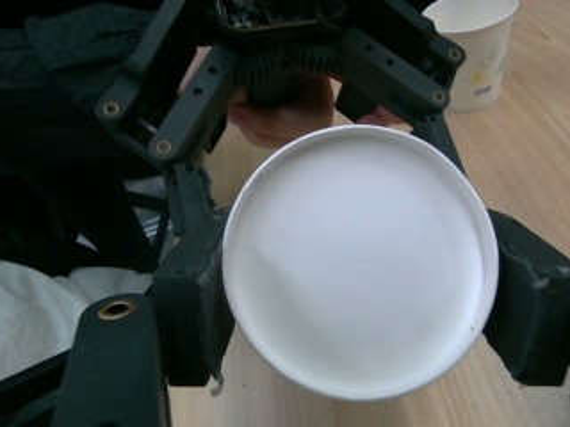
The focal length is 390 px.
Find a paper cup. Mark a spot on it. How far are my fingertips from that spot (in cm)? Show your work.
Where the fingertips would meet: at (350, 235), depth ≈ 11.2 cm
Paper cup: at (360, 258), depth ≈ 8.0 cm
Ahead = object depth - fingertip depth = 8.0 - 11.2 = -3.2 cm
Right of the fingertips ≈ 0.0 cm
Down from the fingertips ≈ 0.3 cm
Distance = √(ahead² + right² + down²) = √((-3.2)² + 0.0² + 0.3²) = 3.2 cm
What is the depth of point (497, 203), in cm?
27.4
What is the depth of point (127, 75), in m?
0.127
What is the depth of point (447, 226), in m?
0.080
